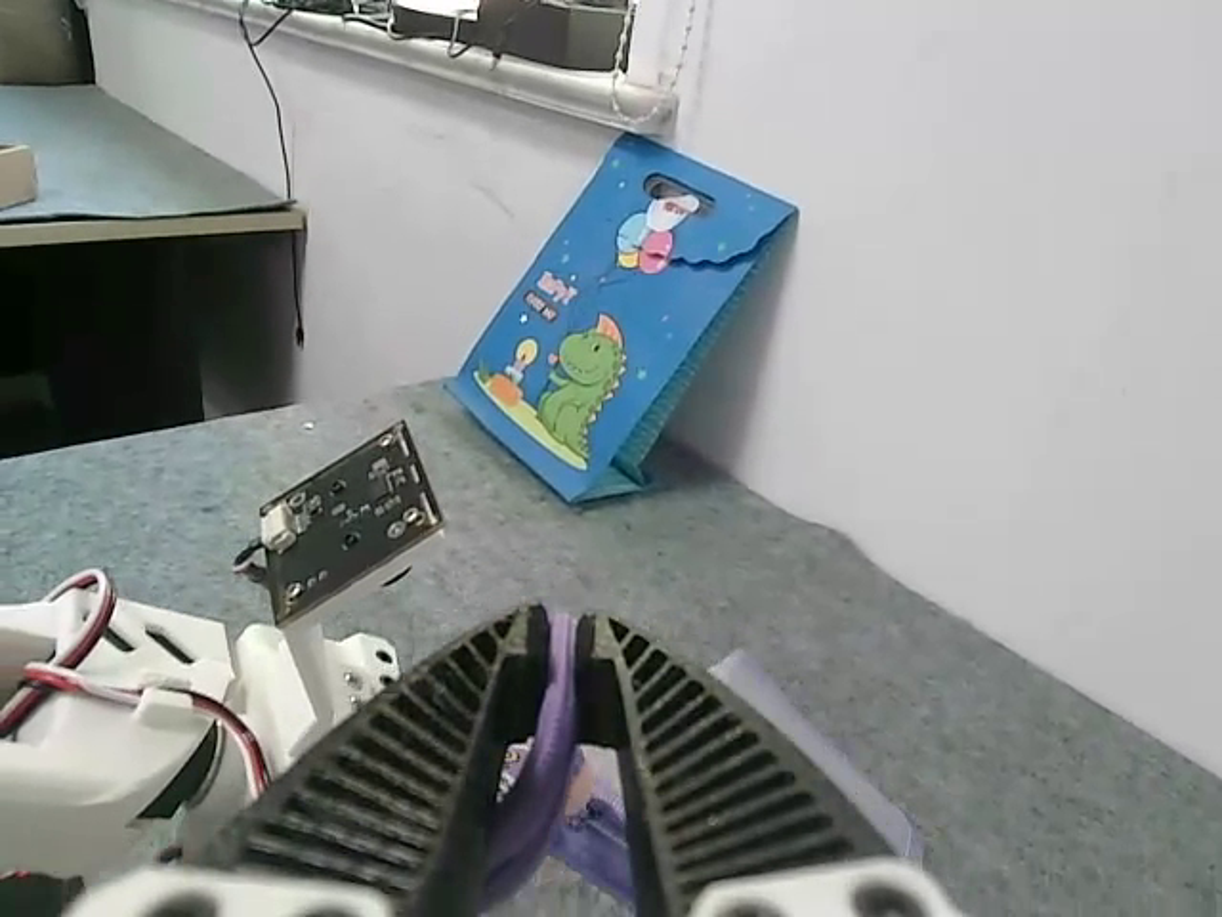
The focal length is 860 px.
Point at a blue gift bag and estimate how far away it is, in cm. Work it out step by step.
Location: (621, 325)
Edge pixels: (528, 466), (701, 164)
Apparent span = √((701 − 528)² + (466 − 164)²) = 348 px
Physical span ≈ 28.9 cm
Depth = focal length × physical span / apparent span = 860 × 28.9 / 348 = 71.4 cm
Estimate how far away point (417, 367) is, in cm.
113.4
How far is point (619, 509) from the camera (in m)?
0.64
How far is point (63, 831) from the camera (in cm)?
17.4
